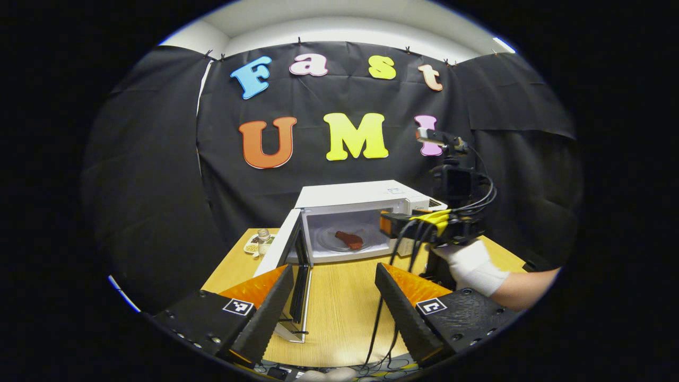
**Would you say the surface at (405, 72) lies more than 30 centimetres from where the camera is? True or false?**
True.

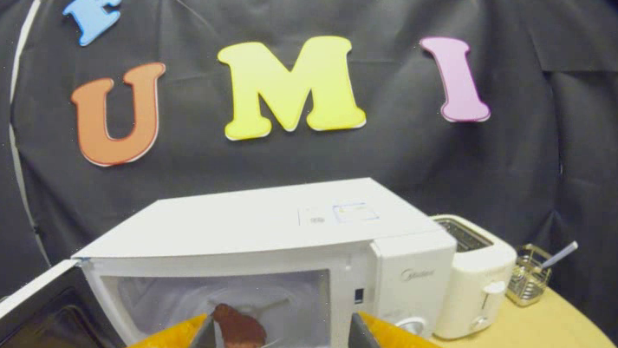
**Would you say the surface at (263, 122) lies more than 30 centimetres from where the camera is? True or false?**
True.

